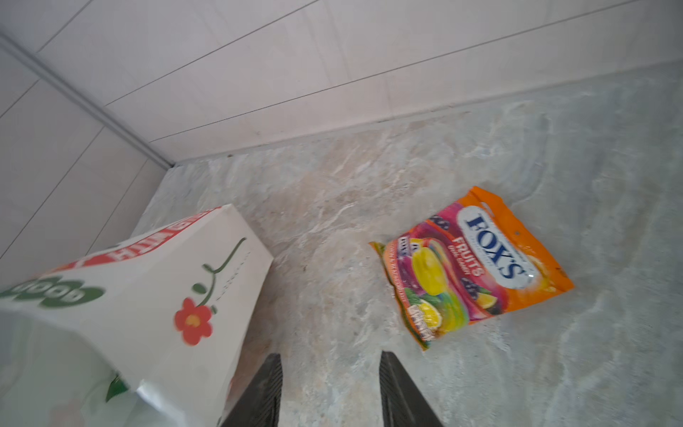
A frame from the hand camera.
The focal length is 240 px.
teleop here, will the orange pouch fit between the pads at 300 mm open? Format: JSON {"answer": true}
Checking: how far is the orange pouch from my camera right now in mm? Format: JSON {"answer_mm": 267}
